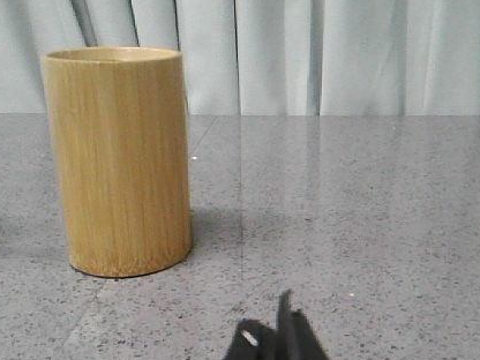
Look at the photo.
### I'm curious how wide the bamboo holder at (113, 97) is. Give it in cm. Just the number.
7.6

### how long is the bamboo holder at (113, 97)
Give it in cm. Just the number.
14.8

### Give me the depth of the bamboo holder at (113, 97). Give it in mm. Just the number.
310

